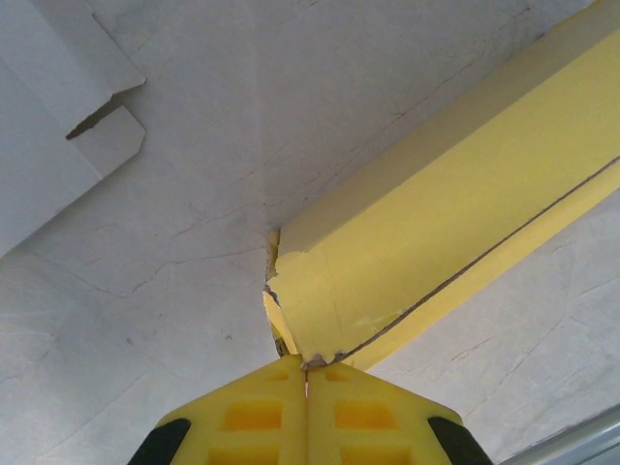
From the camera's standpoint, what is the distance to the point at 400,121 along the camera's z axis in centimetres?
22.6

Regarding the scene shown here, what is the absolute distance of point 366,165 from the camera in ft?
0.742

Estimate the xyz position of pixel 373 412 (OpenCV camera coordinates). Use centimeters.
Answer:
(1.3, 3.4, 7.2)

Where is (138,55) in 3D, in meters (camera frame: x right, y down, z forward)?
(-0.092, -0.098, 0.207)

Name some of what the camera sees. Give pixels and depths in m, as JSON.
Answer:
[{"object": "box", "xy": [436, 233], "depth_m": 0.101}]

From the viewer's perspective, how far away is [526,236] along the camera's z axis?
0.101 meters

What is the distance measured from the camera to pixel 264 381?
0.077 meters

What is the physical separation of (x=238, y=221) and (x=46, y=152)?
104 mm

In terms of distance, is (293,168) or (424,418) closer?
(424,418)

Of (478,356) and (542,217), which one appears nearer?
(542,217)

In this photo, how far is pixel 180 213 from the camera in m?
0.223

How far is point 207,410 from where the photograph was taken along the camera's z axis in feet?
0.216

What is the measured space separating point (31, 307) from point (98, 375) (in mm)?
57

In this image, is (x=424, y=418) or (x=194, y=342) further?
(x=194, y=342)

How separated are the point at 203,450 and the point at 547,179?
107mm

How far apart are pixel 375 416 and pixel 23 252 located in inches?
9.07

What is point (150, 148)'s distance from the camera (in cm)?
21.6

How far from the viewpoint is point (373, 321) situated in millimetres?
87
